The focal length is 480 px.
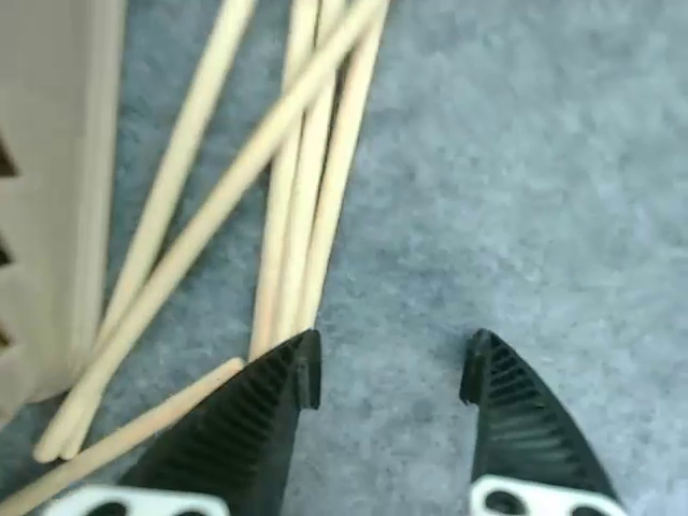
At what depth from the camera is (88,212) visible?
5.05 inches

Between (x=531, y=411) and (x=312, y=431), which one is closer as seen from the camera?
(x=531, y=411)

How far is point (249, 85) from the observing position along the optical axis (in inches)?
4.95

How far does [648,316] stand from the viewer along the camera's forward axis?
0.443ft

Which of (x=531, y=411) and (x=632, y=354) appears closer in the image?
(x=531, y=411)

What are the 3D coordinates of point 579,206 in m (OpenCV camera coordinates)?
(0.060, -0.014, 0.130)

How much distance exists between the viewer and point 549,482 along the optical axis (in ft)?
0.259

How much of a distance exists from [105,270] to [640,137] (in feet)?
0.483

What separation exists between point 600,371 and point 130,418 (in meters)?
0.134

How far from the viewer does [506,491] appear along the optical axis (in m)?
0.074

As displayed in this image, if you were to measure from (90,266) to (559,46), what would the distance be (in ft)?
0.443

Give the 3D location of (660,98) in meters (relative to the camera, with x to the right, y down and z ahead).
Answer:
(0.079, -0.042, 0.126)

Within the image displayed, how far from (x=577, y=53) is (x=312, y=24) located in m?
0.068

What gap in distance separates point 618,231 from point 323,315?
0.274ft

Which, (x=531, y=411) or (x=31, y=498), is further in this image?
(x=31, y=498)

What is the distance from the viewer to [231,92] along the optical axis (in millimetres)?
126

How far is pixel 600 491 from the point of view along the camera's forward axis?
0.253 feet

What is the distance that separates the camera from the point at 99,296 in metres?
0.131

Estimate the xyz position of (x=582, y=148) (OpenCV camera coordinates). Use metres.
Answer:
(0.059, -0.029, 0.128)

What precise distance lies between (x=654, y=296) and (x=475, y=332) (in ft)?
0.168

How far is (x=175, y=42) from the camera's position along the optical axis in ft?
0.407
